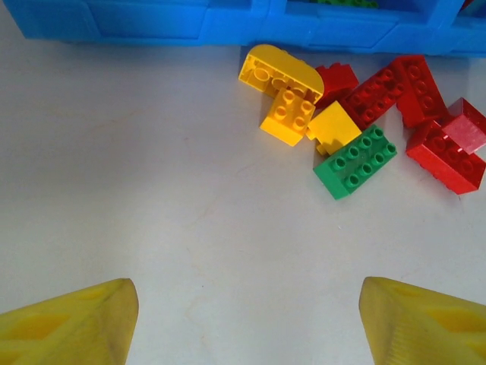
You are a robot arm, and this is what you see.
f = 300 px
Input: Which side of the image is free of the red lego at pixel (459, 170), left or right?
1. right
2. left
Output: 2.
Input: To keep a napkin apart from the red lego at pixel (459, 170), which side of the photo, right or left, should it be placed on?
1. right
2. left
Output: 2.
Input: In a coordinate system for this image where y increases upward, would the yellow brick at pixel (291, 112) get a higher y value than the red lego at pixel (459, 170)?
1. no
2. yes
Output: 2.
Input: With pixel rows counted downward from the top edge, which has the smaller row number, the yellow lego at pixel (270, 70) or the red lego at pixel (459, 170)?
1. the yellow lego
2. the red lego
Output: 1.
